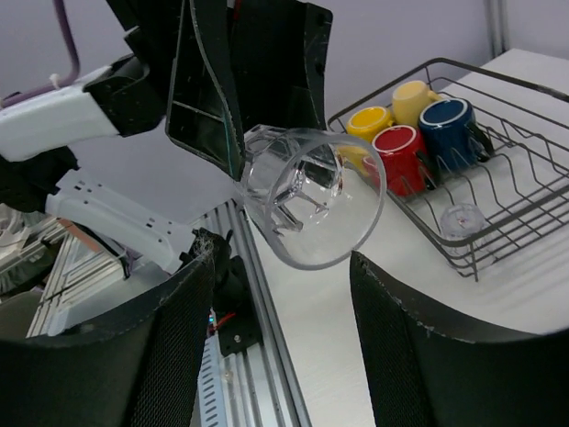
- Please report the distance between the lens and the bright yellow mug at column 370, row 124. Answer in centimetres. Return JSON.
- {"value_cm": 62.4}
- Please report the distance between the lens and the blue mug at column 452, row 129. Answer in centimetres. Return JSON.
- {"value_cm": 53.4}
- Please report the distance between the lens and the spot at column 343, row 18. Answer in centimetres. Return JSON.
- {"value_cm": 72.1}
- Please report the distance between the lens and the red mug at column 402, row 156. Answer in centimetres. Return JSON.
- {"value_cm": 54.1}
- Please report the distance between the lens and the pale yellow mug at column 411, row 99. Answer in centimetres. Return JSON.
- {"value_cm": 59.8}
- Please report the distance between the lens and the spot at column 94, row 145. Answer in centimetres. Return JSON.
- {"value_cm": 73.3}
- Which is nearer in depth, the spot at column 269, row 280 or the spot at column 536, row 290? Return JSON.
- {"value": "spot at column 536, row 290"}
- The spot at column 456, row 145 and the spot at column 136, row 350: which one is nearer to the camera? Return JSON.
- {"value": "spot at column 136, row 350"}
